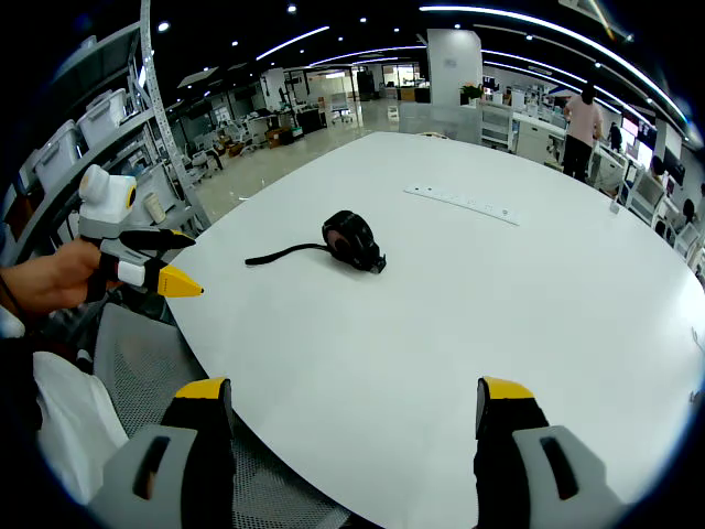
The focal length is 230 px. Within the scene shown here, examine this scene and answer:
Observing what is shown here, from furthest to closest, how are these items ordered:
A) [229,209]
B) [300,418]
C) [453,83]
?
1. [453,83]
2. [229,209]
3. [300,418]

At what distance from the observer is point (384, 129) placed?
12.603ft

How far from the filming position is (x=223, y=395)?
81 mm

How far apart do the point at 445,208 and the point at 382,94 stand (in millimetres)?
6669

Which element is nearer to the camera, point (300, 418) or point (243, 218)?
point (300, 418)

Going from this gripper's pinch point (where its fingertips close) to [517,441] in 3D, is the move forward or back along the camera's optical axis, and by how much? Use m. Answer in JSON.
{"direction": "back", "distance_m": 0.076}

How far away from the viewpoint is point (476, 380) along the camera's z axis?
23.4 cm

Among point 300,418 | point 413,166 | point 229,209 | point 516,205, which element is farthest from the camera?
point 229,209

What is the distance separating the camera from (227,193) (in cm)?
280.1

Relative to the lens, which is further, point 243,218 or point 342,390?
point 243,218

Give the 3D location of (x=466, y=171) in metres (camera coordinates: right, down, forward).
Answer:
(0.344, -0.316, 0.626)

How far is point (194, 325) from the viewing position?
0.343 m

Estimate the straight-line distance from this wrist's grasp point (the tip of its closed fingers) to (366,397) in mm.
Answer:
145

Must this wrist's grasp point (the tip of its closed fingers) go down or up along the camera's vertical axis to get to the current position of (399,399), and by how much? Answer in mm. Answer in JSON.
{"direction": "down", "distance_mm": 84}

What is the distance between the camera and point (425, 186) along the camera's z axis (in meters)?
0.568

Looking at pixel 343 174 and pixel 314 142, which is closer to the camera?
pixel 343 174

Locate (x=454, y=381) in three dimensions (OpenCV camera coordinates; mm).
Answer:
(116, 130, 239)

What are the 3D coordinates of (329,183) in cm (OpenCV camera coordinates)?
(-7.8, -25.9, 64.4)

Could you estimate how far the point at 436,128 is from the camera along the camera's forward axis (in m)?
0.959

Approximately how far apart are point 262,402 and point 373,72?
7.214 meters

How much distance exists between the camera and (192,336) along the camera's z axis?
32.7 cm

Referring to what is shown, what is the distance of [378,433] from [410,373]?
0.272 feet

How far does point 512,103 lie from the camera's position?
338.9 centimetres

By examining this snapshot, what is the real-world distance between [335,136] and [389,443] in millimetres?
4726

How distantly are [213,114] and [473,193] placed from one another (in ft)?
20.031

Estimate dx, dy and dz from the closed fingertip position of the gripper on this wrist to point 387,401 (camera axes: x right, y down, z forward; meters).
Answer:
(0.031, 0.086, 0.111)

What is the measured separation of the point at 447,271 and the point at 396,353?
0.163 metres
